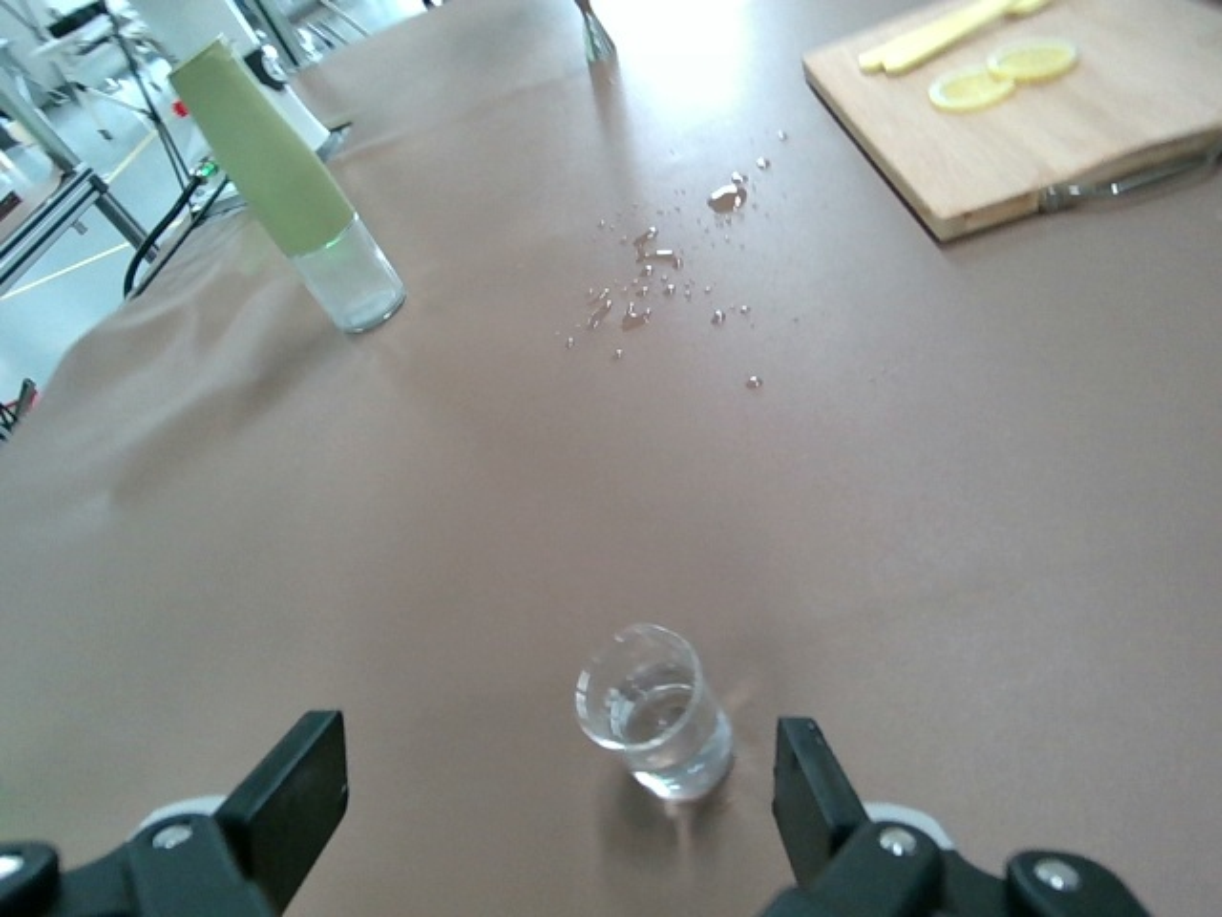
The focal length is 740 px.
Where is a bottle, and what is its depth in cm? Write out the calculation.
Location: (287, 184)
Edges: (254, 213), (322, 163)
Size in pixels = √((322 - 254)² + (213 - 163)²) = 84 px
True size ≈ 6.7 cm
Depth = focal length × true size / size in pixels = 740 × 6.7 / 84 = 59.0 cm
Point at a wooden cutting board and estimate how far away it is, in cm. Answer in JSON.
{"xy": [1070, 132], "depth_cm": 47.1}
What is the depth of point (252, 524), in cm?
52.5
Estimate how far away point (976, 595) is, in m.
0.310
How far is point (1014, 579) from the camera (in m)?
0.309
